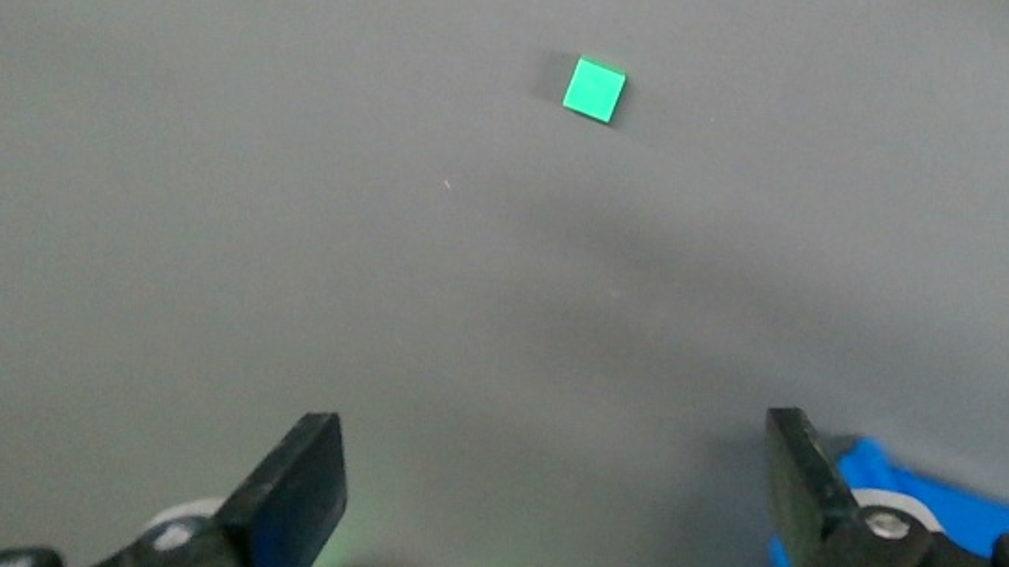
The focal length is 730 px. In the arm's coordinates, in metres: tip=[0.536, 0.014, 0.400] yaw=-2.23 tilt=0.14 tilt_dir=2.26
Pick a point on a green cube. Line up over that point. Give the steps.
Green cube: pixel (594, 88)
Where the gripper would land: (604, 148)
Offset right in the image: about -0.006 m
Offset up in the image: about 0.050 m
Image right, in the arm's axes = (cos(yaw), sin(yaw)) = (cos(-2.23), sin(-2.23)) = (-0.612, -0.790)
Image up, in the arm's axes = (-sin(yaw), cos(yaw)) = (0.790, -0.612)
Move = offset right * image right + offset up * image up = -0.006 * (-0.612, -0.790) + 0.050 * (0.790, -0.612) = (0.043, -0.026) m
Target = tip + move = (0.536, 0.014) + (0.043, -0.026) = (0.579, -0.012) m
Length of the move = sqrt(0.043^2 + (-0.026)^2) = 0.050 m
Lined up before moving (within 0.02 m)? 0.050 >= 0.02, so no
